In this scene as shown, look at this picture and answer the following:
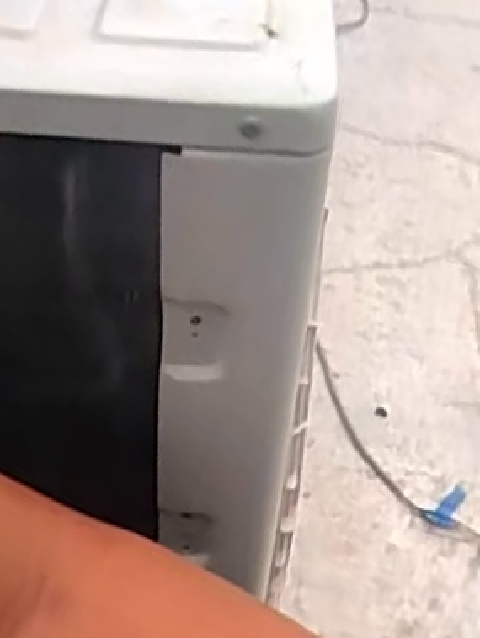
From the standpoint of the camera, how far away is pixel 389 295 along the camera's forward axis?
1.355m

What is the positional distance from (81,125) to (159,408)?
6.20 inches

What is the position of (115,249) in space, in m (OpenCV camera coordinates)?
(-0.052, -0.029, 0.405)

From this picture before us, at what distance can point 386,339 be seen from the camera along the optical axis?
1.286 metres

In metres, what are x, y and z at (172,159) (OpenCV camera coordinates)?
(-0.025, -0.061, 0.366)

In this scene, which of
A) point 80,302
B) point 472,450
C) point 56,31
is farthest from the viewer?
point 472,450

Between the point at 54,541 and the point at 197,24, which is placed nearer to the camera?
the point at 54,541

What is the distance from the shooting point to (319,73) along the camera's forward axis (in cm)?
36.7

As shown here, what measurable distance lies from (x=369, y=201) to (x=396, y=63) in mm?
489

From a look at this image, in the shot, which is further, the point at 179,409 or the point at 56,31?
the point at 179,409

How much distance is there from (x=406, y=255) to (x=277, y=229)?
1.070 metres

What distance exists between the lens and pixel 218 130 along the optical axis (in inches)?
13.86

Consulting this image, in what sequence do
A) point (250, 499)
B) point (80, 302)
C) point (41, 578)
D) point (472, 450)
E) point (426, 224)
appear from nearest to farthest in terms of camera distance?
point (41, 578)
point (80, 302)
point (250, 499)
point (472, 450)
point (426, 224)

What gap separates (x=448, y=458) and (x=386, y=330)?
221mm

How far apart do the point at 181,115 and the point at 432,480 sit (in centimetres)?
83.7

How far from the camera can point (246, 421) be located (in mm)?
455

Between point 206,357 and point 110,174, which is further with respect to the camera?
point 206,357

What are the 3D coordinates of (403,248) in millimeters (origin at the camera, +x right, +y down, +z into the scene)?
(240, -104, 1438)

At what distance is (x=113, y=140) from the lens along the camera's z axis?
36.0cm

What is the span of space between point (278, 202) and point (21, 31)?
0.120 metres

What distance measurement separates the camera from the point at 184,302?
417 mm

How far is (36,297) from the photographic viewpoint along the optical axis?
42.6 cm

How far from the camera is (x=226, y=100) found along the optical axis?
1.127 feet
